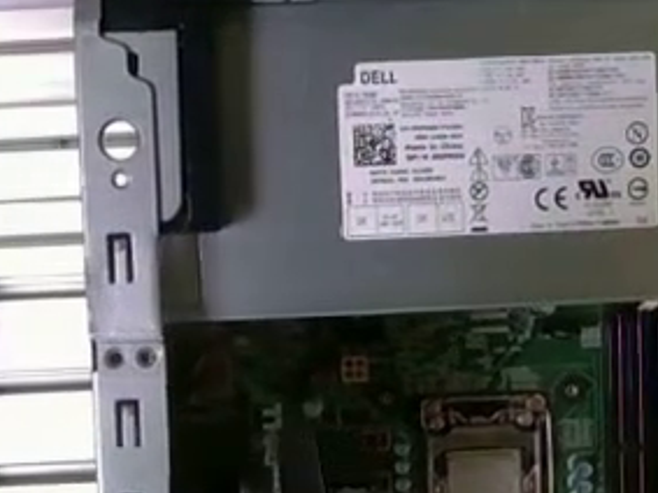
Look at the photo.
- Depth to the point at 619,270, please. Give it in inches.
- Its depth is about 9.2 inches.
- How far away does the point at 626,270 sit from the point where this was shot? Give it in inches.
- 9.2 inches.
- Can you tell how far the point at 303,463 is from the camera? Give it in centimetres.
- 15.6 centimetres from the camera.
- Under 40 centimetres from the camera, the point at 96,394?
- Yes.
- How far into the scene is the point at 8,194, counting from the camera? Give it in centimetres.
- Estimated at 36.7 centimetres.
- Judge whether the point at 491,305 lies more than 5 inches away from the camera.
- Yes.
